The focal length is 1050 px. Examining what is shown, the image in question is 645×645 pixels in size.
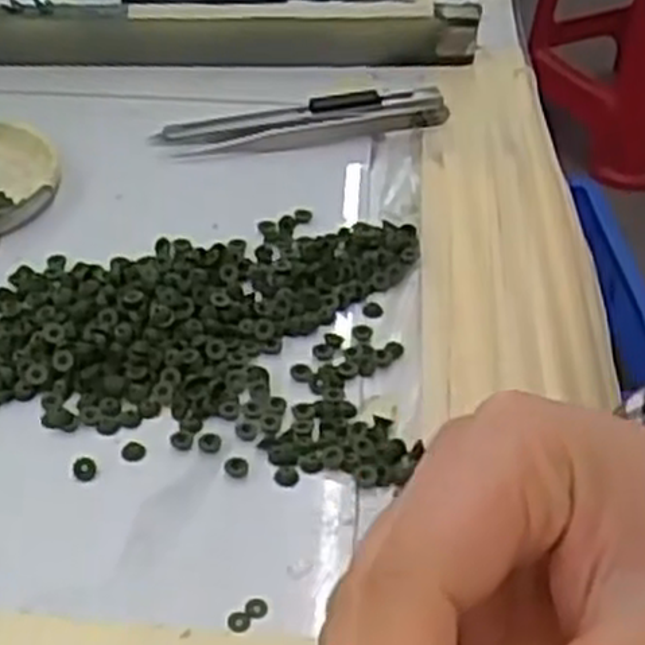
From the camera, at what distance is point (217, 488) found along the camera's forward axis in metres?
0.311

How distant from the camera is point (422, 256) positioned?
1.292 ft

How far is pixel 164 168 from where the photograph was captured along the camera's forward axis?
457 millimetres

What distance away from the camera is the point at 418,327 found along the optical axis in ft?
1.212

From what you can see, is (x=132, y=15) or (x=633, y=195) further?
(x=633, y=195)

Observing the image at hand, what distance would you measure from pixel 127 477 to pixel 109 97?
0.241 meters

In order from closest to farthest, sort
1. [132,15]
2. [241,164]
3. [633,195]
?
1. [241,164]
2. [132,15]
3. [633,195]

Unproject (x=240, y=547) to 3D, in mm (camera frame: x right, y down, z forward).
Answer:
(-23, 63, 293)

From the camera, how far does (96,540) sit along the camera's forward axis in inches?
11.60

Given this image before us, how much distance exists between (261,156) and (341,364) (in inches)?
5.68

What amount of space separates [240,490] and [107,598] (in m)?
0.053

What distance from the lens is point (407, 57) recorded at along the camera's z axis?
0.525 m

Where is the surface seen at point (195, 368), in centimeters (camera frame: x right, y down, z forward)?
(-4.1, 1.5, 33.9)

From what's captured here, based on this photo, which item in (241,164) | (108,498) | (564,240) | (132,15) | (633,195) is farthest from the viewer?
(633,195)

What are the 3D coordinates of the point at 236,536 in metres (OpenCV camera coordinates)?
(-0.025, 0.061, 0.296)

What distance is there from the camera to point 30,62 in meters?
0.520

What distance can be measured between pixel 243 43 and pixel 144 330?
21.8 cm

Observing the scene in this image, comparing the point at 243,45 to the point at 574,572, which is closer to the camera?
the point at 574,572

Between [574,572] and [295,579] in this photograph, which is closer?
[574,572]

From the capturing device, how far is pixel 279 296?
37.2cm

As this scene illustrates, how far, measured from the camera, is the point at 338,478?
0.314 meters

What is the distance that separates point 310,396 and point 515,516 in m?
0.154

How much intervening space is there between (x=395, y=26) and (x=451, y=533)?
37.0 cm
